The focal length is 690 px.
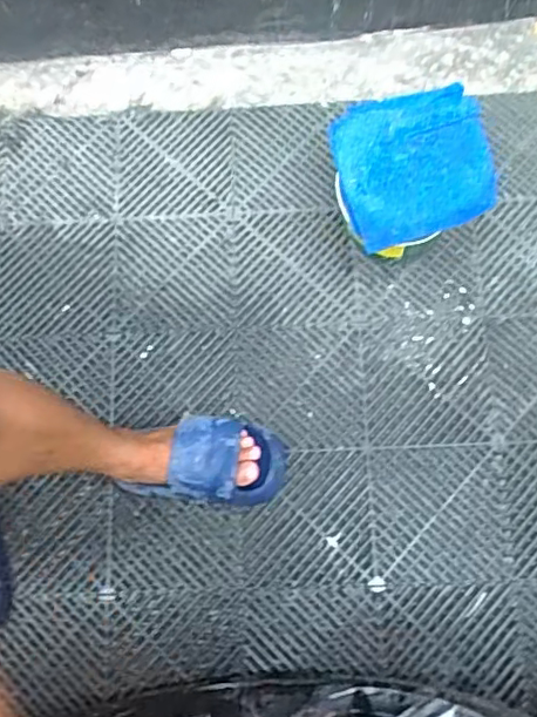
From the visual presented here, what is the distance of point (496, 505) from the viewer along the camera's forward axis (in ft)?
3.416

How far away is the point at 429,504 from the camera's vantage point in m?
1.046

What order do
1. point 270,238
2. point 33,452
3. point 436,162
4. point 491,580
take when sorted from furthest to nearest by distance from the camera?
1. point 270,238
2. point 491,580
3. point 436,162
4. point 33,452

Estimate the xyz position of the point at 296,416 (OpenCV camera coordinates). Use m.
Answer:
(0.044, 0.090, 1.081)

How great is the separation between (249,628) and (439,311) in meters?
0.569

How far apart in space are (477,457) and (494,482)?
0.045 meters

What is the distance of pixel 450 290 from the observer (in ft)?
3.653

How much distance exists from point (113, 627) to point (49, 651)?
9.7cm

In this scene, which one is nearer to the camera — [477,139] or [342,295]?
[477,139]

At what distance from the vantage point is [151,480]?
97.3 cm

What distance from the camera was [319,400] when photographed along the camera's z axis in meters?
1.085

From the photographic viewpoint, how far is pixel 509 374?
3.544ft

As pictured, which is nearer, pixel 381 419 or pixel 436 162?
pixel 436 162

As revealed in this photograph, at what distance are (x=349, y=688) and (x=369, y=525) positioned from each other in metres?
0.229

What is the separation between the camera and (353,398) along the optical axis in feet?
3.544

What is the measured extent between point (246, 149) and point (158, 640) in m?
0.804

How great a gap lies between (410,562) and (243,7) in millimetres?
946

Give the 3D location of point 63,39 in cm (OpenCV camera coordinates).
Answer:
(-36.9, -57.5, 122.3)

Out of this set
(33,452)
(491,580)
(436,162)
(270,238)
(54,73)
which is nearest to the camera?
(33,452)

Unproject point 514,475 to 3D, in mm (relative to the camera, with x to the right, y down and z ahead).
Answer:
(375, 178, 1047)

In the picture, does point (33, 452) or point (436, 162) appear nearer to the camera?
point (33, 452)

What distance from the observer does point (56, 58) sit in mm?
1262

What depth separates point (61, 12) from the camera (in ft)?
3.826
